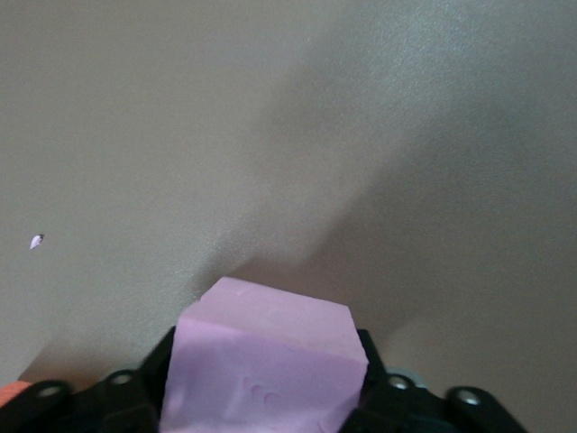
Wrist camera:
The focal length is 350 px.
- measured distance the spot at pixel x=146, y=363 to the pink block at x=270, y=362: 0.045 m
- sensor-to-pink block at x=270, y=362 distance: 0.115 m
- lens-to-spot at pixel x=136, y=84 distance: 0.172 m
